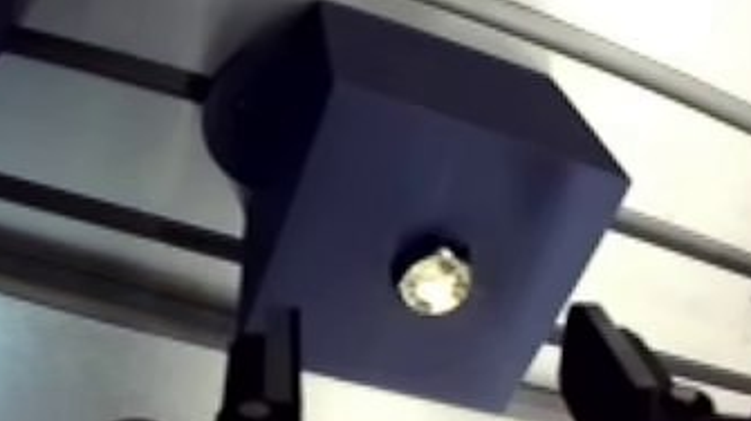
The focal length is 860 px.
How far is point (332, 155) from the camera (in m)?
0.185
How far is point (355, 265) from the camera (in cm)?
19.9
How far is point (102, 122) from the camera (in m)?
0.255
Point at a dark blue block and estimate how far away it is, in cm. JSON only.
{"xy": [402, 144], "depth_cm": 18.4}
